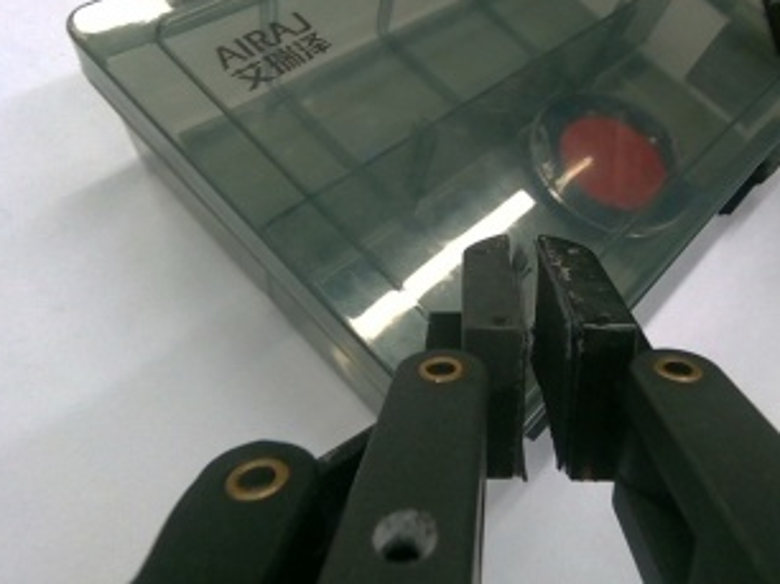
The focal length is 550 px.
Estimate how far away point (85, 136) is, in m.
0.160
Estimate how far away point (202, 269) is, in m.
0.150
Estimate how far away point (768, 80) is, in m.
0.209
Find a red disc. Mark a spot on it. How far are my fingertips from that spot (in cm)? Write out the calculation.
Where the fingertips would meet: pixel (516, 309), depth ≈ 11.2 cm
Red disc: pixel (615, 164), depth ≈ 19.3 cm
Ahead = object depth − fingertip depth = 19.3 − 11.2 = 8.1 cm
Right of the fingertips ≈ 4.2 cm
Down from the fingertips ≈ -4.6 cm
Distance = √(ahead² + right² + down²) = √(8.1² + 4.2² + (-4.6)²) = 10.2 cm
